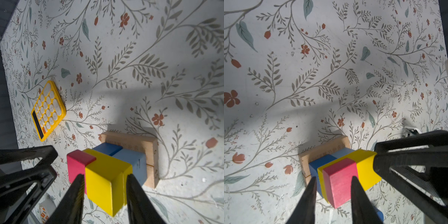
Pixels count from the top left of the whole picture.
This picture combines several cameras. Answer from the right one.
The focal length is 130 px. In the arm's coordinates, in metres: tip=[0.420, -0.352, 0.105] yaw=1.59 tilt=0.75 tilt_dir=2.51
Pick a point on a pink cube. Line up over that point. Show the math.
Pink cube: at (339, 180)
Spot straight below the gripper: (320, 175)
Error right in the image ≈ 0.015 m
Error up in the image ≈ -0.003 m
Image right, in the arm's axes = (cos(yaw), sin(yaw)) = (cos(1.59), sin(1.59)) = (-0.019, 1.000)
Image up, in the arm's axes = (-sin(yaw), cos(yaw)) = (-1.000, -0.019)
Move = error right * image right + error up * image up = 0.015 * (-0.019, 1.000) + (-0.003) * (-1.000, -0.019) = (0.003, 0.015) m
Goal = tip + move = (0.420, -0.352) + (0.003, 0.015) = (0.423, -0.337) m
Distance to move = sqrt(0.003^2 + 0.015^2) = 0.015 m
Lined up before moving (within 0.02 m)? 0.015 < 0.02, so yes
